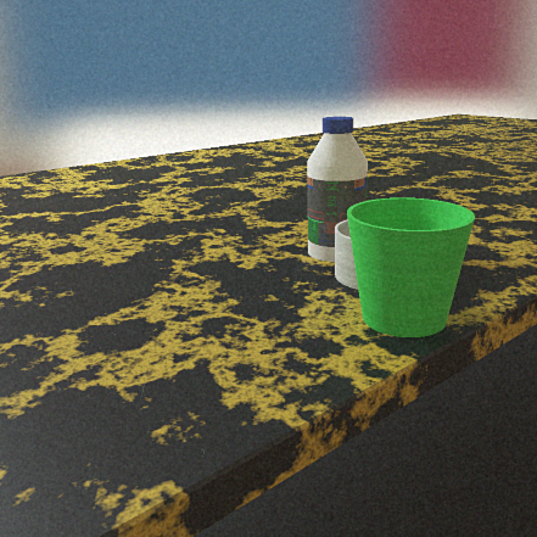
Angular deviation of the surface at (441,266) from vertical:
9 deg
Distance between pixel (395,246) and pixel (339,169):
168 mm
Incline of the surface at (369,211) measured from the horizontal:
80 deg
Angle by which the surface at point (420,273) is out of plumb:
9 deg
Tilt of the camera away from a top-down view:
69 deg
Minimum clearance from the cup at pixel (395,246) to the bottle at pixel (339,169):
85 mm
